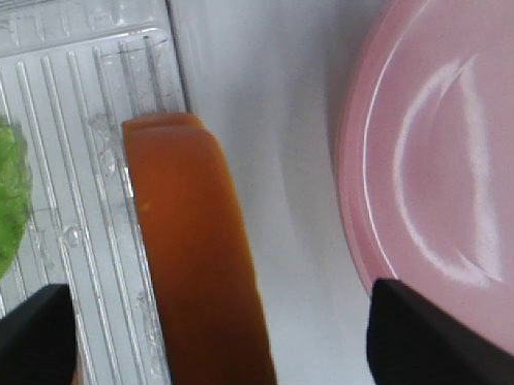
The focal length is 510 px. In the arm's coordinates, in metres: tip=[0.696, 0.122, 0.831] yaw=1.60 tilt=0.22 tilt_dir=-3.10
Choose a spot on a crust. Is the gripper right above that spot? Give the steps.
Crust: at (201, 268)
Going straight down, the gripper lands at: (219, 317)
Gap right in the picture ≈ -0.003 m
Gap up in the picture ≈ 0.022 m
Picture right, in the arm's axes = (cos(yaw), sin(yaw)) = (cos(1.60), sin(1.60)) = (-0.029, 1.000)
Picture up, in the arm's axes = (-sin(yaw), cos(yaw)) = (-1.000, -0.029)
Move = gap right * picture right + gap up * picture up = -0.003 * (-0.029, 1.000) + 0.022 * (-1.000, -0.029) = (-0.022, -0.004) m
New position = tip + move = (0.696, 0.122) + (-0.022, -0.004) = (0.674, 0.118) m
Distance to move = sqrt((-0.022)^2 + (-0.004)^2) = 0.022 m
Lined up (within 0.02 m)? 0.022 >= 0.02, so no
